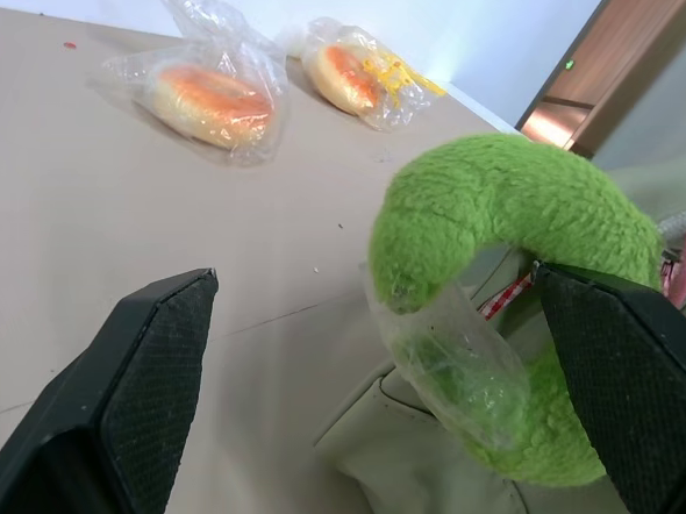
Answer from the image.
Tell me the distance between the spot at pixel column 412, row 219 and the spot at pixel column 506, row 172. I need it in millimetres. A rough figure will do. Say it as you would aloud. Twenty-four millimetres.
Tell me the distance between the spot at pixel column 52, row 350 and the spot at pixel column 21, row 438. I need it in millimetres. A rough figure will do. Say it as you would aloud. One hundred forty-eight millimetres.
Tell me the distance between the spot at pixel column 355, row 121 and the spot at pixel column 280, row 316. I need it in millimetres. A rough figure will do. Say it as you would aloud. Three hundred twenty-one millimetres.
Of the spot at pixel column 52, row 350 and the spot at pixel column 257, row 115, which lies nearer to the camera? The spot at pixel column 52, row 350.
